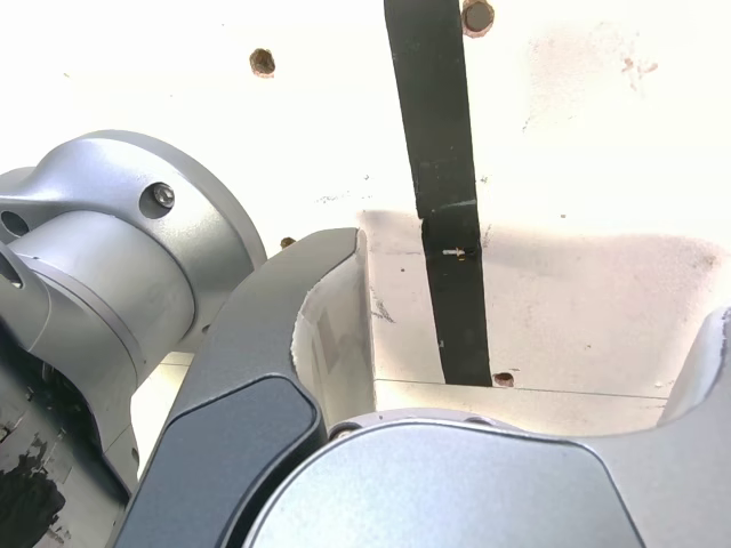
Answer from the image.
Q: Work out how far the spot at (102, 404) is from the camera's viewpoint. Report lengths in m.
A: about 0.134 metres
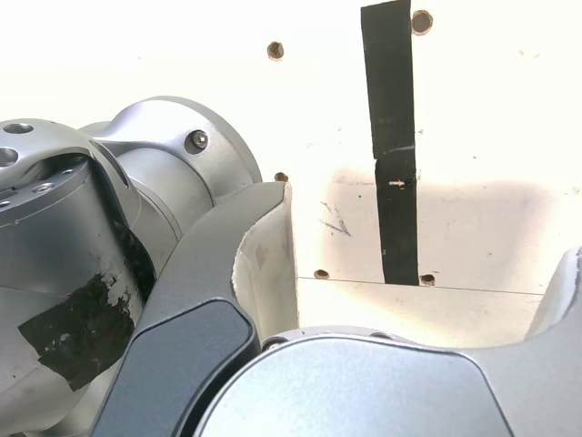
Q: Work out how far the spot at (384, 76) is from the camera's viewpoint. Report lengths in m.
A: about 0.158 metres
